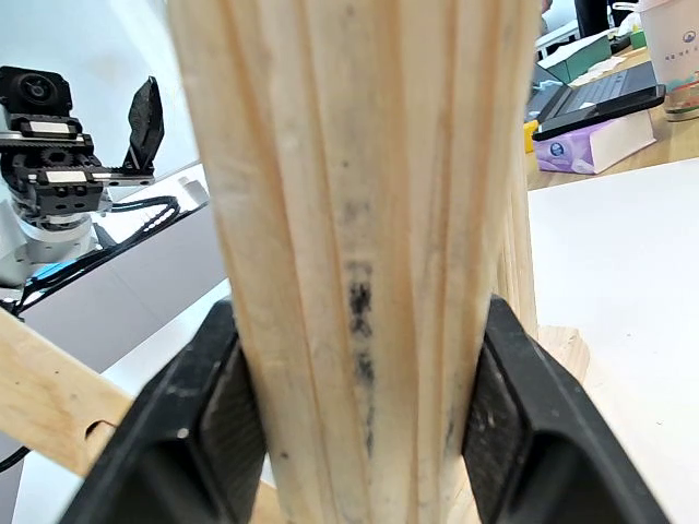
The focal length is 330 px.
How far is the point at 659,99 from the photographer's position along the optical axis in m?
0.428

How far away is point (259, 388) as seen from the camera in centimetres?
6.6

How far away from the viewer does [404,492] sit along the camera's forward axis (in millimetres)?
73

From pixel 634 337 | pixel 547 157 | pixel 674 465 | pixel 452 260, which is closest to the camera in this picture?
pixel 452 260

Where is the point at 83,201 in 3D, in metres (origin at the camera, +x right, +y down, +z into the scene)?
(-0.204, -0.054, 0.248)

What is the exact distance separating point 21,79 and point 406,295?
32.3cm

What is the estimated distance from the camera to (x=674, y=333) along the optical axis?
0.657ft

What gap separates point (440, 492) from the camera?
75 millimetres

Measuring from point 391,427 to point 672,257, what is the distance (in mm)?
298

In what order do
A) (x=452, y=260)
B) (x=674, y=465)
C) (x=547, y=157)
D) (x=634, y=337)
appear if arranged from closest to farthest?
(x=452, y=260)
(x=674, y=465)
(x=634, y=337)
(x=547, y=157)

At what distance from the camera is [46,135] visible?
0.232 meters

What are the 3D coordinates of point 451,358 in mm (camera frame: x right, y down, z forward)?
(18, 16, 61)

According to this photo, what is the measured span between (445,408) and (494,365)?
13 millimetres

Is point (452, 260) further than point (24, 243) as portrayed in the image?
No

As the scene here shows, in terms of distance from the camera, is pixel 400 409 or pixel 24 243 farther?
pixel 24 243

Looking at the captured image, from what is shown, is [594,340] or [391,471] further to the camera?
[594,340]

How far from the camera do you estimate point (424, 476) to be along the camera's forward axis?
0.232 feet

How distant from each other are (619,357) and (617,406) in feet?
0.119

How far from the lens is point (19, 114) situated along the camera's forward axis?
22.4 centimetres

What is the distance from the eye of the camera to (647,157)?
415 mm

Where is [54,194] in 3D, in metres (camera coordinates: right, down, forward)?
(-0.214, -0.056, 0.234)

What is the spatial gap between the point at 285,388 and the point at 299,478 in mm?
27

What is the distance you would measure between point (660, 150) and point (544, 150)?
0.143 m
